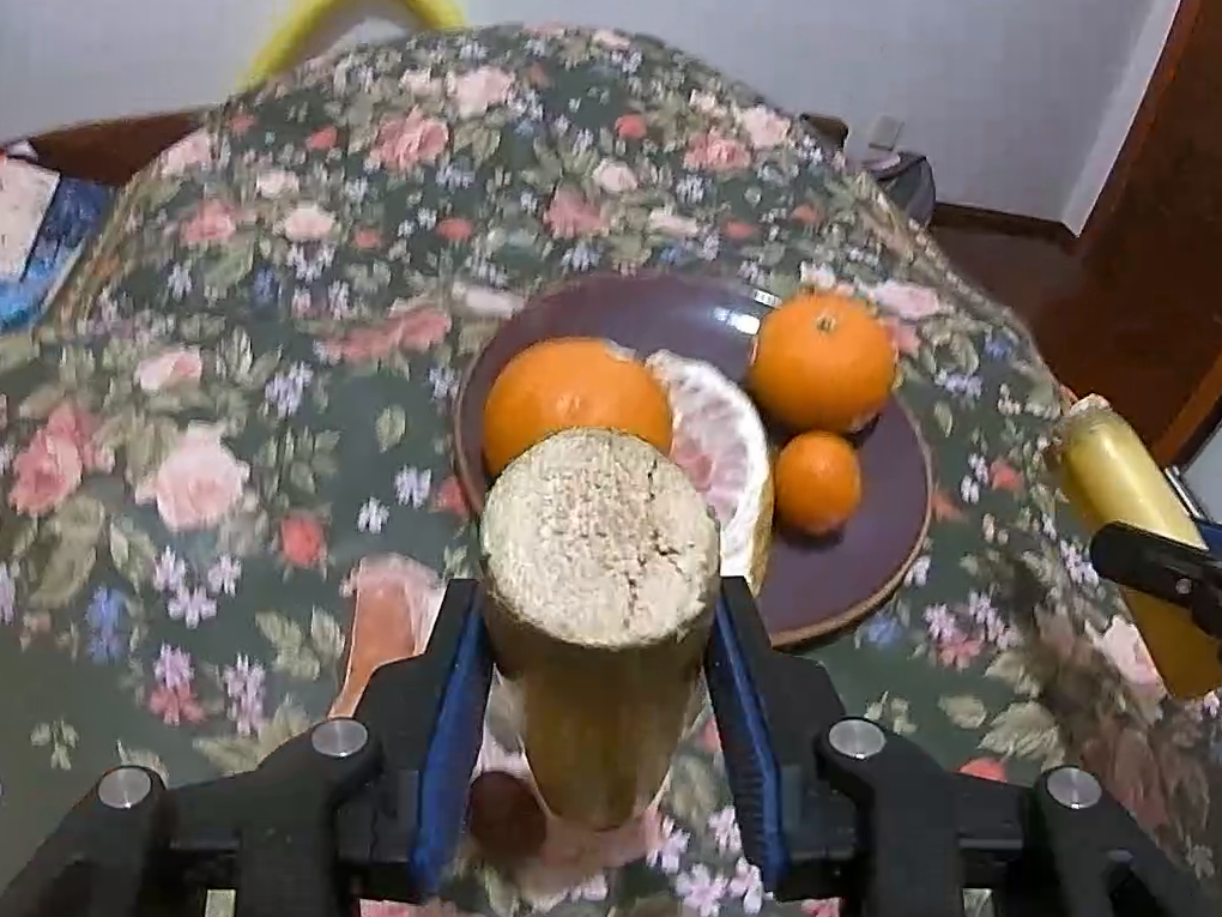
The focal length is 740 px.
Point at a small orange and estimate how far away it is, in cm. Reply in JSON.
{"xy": [563, 382], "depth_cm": 23.9}
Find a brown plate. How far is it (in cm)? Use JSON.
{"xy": [829, 583], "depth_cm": 25.2}
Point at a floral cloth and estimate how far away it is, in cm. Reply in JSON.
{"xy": [131, 529], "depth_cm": 21.3}
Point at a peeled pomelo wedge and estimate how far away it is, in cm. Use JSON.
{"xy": [717, 447], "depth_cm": 27.2}
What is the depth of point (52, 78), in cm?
107.7
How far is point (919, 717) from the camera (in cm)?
21.6
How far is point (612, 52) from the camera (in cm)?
63.4
